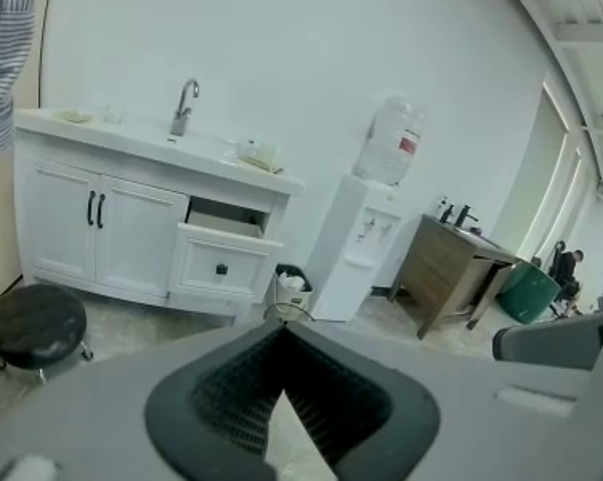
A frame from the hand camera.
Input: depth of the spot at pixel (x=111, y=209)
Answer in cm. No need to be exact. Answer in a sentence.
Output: The spot at pixel (x=111, y=209) appears at a camera distance of 65 centimetres.
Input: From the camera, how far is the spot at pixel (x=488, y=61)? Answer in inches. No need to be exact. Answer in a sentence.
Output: Relative to the camera, the spot at pixel (x=488, y=61) sits at a depth of 50 inches.
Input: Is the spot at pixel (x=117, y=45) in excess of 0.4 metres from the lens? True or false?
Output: true
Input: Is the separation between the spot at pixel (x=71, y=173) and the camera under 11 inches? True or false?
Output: false
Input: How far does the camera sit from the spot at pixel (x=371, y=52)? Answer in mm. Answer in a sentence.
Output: From the viewpoint of this photo, the spot at pixel (x=371, y=52) is 1045 millimetres away.
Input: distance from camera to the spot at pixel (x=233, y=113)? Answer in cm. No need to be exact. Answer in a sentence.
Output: The camera sees the spot at pixel (x=233, y=113) at a depth of 101 centimetres.
